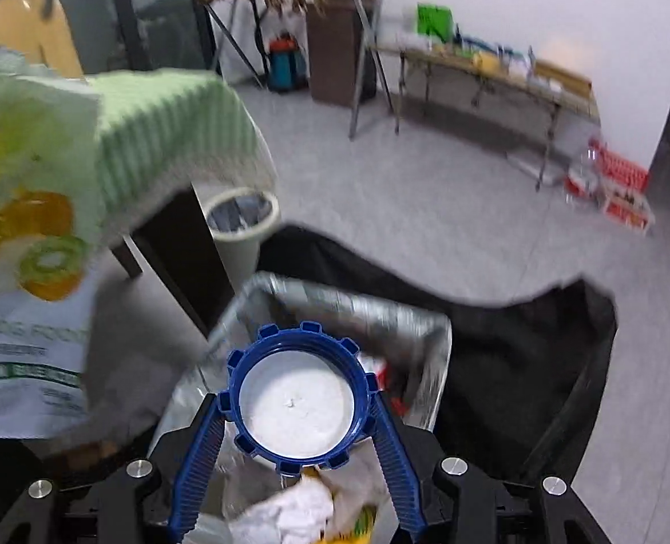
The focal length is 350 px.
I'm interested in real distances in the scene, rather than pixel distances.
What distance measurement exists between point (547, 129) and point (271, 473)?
6.842ft

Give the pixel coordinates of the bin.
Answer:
(335, 326)

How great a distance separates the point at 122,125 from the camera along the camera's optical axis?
24.2 cm

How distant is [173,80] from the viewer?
31.4cm

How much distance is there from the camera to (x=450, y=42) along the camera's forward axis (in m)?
1.613

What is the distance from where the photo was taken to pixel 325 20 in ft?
5.585

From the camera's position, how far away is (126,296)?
42.84 inches

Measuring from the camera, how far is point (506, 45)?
148.2 cm

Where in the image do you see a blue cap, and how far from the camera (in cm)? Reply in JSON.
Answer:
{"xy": [297, 397], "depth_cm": 11.6}

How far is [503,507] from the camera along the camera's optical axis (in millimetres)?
61

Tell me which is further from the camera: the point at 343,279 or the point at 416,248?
the point at 416,248

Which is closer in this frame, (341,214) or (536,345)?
(536,345)

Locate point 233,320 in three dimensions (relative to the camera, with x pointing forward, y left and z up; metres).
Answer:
(0.322, 0.095, -0.045)

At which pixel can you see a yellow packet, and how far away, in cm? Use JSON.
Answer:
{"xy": [343, 540], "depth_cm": 22.9}

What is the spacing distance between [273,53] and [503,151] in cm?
170.3

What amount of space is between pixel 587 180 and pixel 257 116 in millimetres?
1940

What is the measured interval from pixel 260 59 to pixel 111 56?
1.213 metres

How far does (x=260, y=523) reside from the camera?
22.3 cm

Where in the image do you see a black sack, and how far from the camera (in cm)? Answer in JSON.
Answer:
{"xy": [529, 366], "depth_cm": 29.7}

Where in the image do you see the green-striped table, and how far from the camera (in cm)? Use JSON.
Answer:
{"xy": [180, 120], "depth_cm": 28.5}

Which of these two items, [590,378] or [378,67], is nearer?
[590,378]

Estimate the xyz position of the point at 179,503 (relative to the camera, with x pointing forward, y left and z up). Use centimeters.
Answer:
(5.8, 3.2, -4.9)
